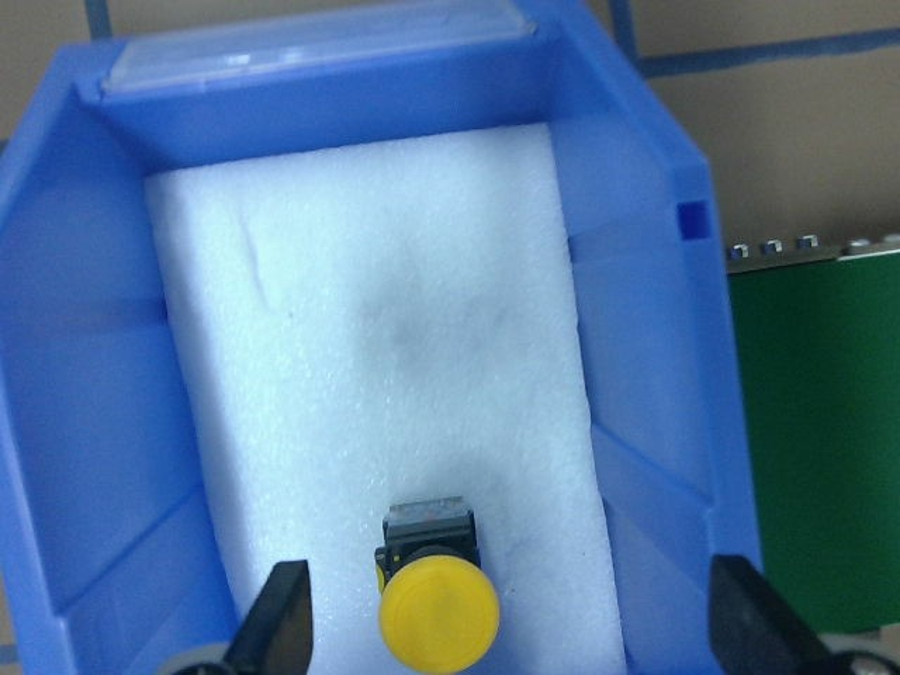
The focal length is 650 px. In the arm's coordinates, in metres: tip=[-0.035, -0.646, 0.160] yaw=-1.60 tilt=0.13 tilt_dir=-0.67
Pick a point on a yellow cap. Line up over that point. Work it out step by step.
Yellow cap: pixel (439, 618)
Spot straight below the gripper: (464, 471)
Offset right in the picture ≈ -0.014 m
Offset up in the picture ≈ -0.031 m
Picture right, in the arm's axes = (cos(yaw), sin(yaw)) = (cos(-1.60), sin(-1.60)) = (-0.029, -1.000)
Picture up, in the arm's axes = (-sin(yaw), cos(yaw)) = (1.000, -0.029)
Move = offset right × picture right + offset up × picture up = -0.014 × (-0.029, -1.000) + (-0.031) × (1.000, -0.029) = (-0.031, 0.015) m
New position = tip + move = (-0.035, -0.646) + (-0.031, 0.015) = (-0.066, -0.631) m
Distance to move = √((-0.031)² + 0.015²) = 0.034 m
Lined up before the move (within 0.02 m)? 0.034 ≥ 0.02, so no
